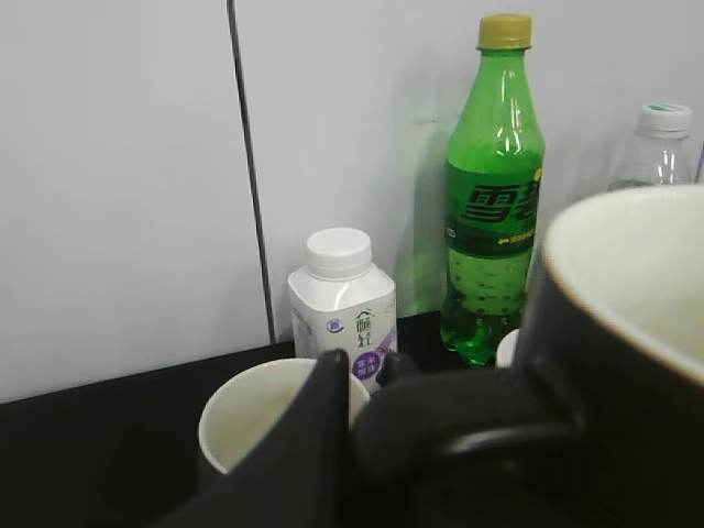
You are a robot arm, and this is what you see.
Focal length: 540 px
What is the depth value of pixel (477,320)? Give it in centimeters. 38.9
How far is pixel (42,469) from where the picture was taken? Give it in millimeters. 329
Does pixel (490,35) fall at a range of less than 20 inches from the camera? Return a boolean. true
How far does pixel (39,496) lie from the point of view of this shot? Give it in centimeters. 31.0
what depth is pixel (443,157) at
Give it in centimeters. 41.8
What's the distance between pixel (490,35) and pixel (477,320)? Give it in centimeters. 19.0
